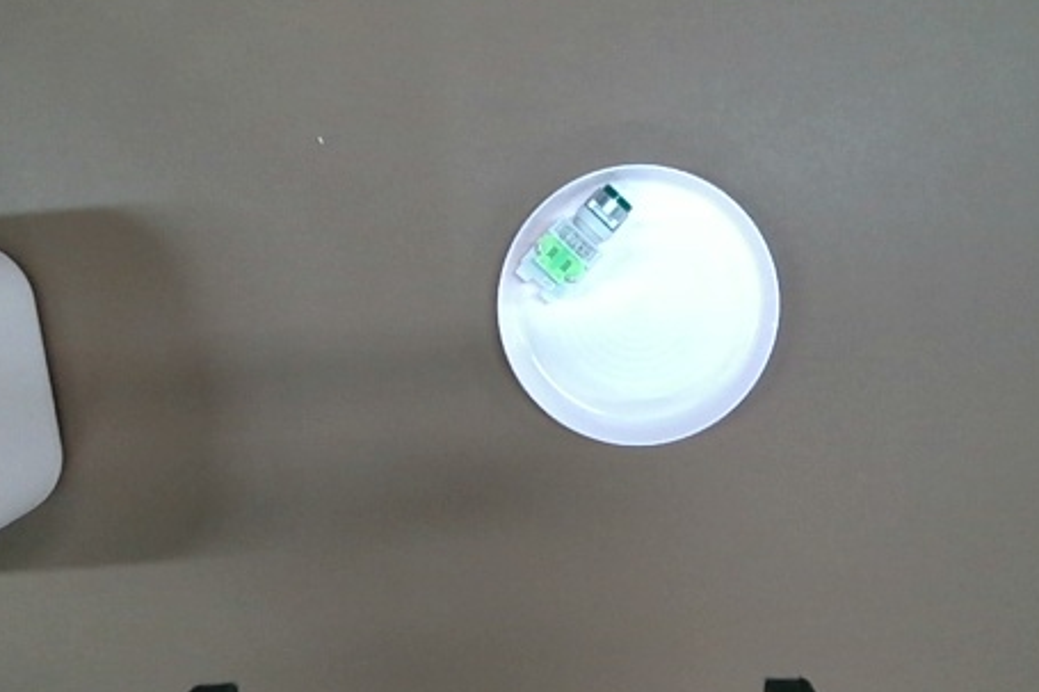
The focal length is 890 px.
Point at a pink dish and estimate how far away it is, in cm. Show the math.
Position in the image: (674, 336)
Opposite edges: (496, 306), (779, 306)
Size in pixels = 779 - 496 = 283 px
Actual size ≈ 18.8 cm
Depth = focal length * actual size / size in pixels = 890 * 18.8 / 283 = 59.1 cm
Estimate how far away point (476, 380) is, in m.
0.615
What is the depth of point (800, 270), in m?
0.589
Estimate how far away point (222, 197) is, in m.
0.608
